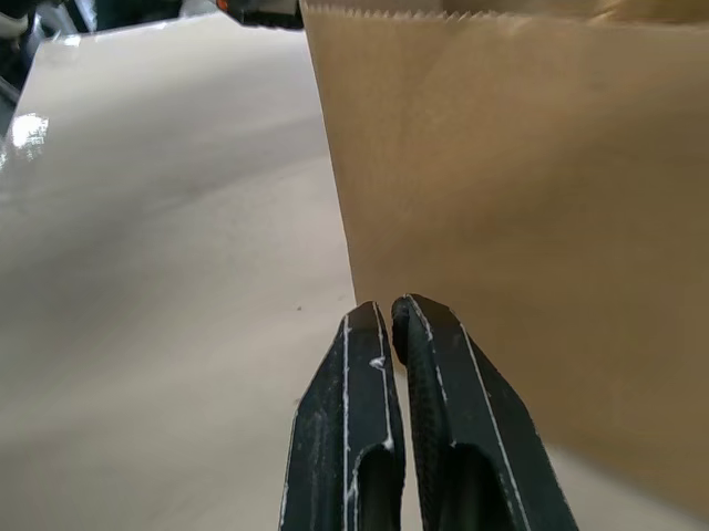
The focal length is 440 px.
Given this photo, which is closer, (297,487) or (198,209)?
(297,487)

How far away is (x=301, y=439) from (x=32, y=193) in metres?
0.341

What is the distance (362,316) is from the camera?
85 millimetres

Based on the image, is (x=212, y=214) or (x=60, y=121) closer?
(x=212, y=214)

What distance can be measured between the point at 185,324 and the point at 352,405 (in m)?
0.173

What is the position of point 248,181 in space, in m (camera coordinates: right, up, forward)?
(-0.066, 0.055, 0.290)

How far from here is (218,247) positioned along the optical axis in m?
0.252

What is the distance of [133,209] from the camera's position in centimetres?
28.5

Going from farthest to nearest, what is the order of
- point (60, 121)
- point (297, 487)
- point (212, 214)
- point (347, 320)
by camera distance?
1. point (60, 121)
2. point (212, 214)
3. point (347, 320)
4. point (297, 487)

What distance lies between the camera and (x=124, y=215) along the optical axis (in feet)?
0.925

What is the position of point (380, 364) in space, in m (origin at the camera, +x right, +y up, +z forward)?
(0.005, -0.016, 0.071)

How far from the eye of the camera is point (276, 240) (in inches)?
9.87

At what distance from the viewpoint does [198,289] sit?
0.762ft

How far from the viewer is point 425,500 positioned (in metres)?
0.069

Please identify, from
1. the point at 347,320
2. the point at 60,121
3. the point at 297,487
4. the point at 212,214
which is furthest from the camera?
the point at 60,121

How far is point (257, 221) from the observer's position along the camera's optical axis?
264 mm

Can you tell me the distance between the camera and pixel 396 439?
0.199 ft

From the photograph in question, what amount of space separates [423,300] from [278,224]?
183 mm

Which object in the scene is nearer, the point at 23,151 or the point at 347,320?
the point at 347,320

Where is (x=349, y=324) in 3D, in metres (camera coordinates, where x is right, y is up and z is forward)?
(0.000, -0.011, 0.082)

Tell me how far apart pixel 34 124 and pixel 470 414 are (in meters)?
0.454

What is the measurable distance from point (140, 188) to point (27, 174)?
10.5cm
